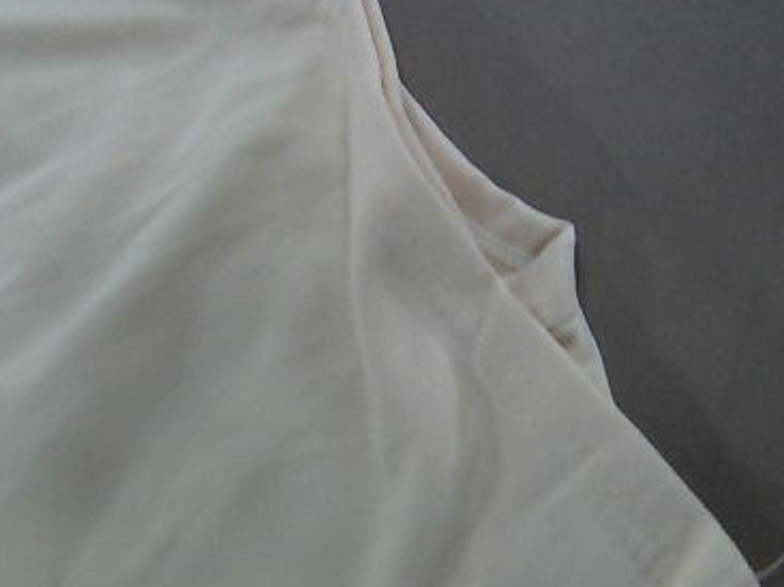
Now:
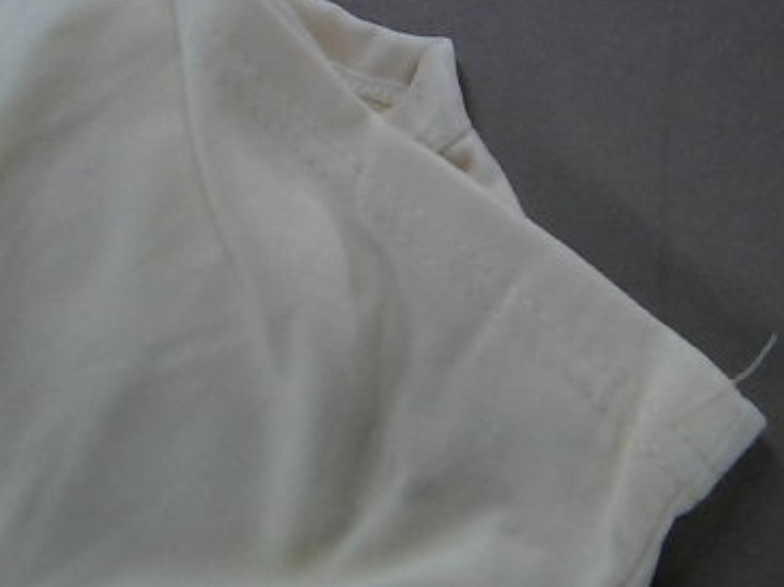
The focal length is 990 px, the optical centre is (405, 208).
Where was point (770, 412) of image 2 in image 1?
out of view
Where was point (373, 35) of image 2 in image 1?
[509, 205]
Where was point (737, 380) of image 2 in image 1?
[760, 575]
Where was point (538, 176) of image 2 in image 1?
[628, 360]
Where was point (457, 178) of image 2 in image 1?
[560, 357]
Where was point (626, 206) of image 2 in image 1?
[697, 403]
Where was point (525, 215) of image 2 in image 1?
[612, 397]
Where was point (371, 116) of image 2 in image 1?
[497, 282]
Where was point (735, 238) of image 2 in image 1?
[783, 452]
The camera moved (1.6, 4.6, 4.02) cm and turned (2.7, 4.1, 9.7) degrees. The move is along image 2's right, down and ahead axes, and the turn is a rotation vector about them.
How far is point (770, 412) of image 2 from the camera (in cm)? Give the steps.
Same point in image 1: out of view, so can't triangulate
Estimated depth ≈ 17.7 cm
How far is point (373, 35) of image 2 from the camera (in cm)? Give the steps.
Same point in image 1: (509, 205)
Lens distortion: small
Without the rotation = (509, 205) rotated by (-2.7, -4.1, -9.7) degrees = (440, 240)
Parallax in y = 240 - 35 = 205 px
Pixels from centre = 240 - 208 = 32 px
Depth = (focal length * move down - pixels from centre * move ahead) / parallax = (990 * 4.6 - 32 * 4.02) / 205 = (4554 - 128.64) / 205 = 4425.36 / 205 = 21.6 cm
